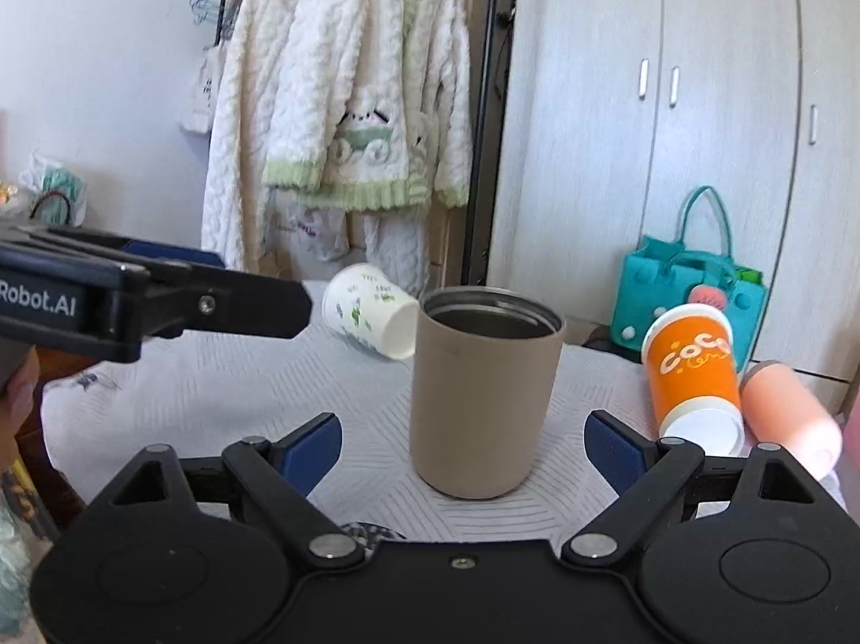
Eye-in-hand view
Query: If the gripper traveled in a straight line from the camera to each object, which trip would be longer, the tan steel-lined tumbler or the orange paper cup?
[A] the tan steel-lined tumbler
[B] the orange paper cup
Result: B
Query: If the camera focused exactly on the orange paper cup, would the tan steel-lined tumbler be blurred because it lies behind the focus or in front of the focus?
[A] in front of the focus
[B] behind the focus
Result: A
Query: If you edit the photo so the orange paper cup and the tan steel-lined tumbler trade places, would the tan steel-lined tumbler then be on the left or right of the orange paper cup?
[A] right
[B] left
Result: A
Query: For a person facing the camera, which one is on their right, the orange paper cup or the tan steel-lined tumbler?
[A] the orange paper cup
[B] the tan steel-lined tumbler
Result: B
